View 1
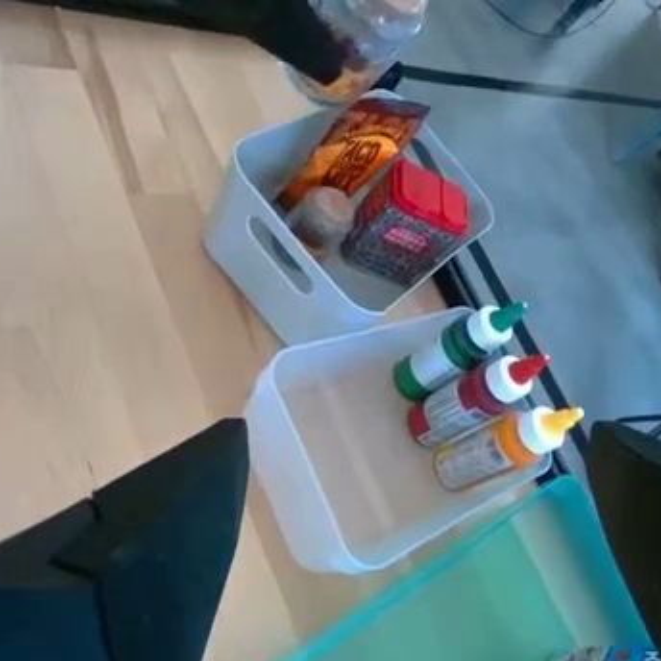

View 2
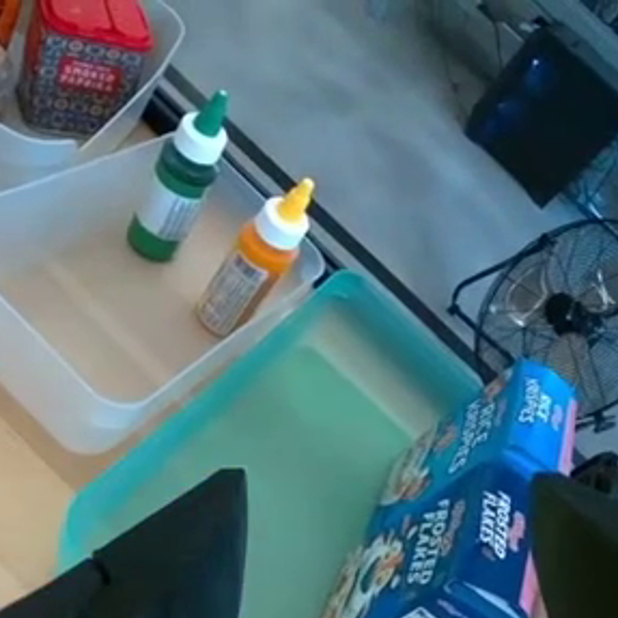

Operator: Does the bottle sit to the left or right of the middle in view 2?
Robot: left
